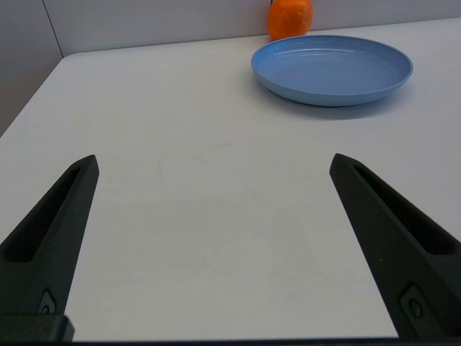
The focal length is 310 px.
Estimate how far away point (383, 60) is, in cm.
42.8
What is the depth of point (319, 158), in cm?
30.2
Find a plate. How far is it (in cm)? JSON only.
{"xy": [332, 68], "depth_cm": 44.0}
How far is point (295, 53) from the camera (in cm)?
47.7
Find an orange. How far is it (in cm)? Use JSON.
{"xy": [289, 18], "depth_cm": 49.8}
